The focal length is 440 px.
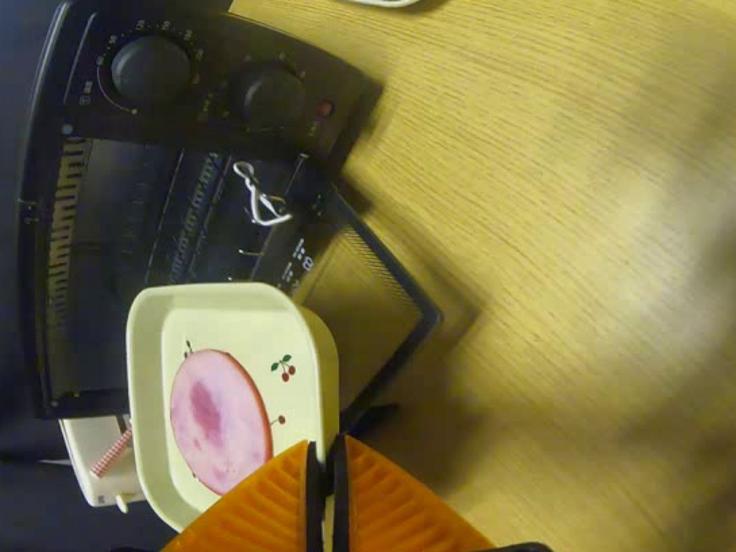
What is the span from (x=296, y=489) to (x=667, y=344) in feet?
0.505

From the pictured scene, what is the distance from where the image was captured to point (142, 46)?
0.137m

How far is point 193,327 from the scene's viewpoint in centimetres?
19.9

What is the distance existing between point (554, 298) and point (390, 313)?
0.250ft

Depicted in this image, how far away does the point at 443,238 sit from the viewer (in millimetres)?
227

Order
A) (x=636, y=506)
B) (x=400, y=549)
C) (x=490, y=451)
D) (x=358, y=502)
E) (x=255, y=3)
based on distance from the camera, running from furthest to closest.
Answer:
(x=255, y=3) > (x=490, y=451) > (x=636, y=506) > (x=358, y=502) > (x=400, y=549)

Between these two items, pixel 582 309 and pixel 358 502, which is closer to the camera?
pixel 358 502

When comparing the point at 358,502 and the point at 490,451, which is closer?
the point at 358,502

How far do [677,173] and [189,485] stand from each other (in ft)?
0.949

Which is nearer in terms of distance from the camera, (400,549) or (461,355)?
(400,549)

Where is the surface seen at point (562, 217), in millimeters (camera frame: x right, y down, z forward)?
(88, -29, 180)

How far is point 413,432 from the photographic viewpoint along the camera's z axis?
0.244 m

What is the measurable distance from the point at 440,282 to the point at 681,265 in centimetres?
12.5

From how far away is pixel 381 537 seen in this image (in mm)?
86

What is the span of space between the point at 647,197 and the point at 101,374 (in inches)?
14.65

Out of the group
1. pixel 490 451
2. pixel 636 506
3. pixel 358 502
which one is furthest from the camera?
pixel 490 451

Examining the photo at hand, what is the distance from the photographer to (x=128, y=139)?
0.573 feet

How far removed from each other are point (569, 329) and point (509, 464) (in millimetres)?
87

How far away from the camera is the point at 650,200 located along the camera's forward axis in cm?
15.0

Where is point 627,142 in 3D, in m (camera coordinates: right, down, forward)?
(0.114, -0.063, 0.154)

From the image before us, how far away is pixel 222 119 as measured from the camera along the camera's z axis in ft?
0.642

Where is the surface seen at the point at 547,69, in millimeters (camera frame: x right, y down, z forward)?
(90, -111, 174)

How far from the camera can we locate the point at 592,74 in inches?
6.27
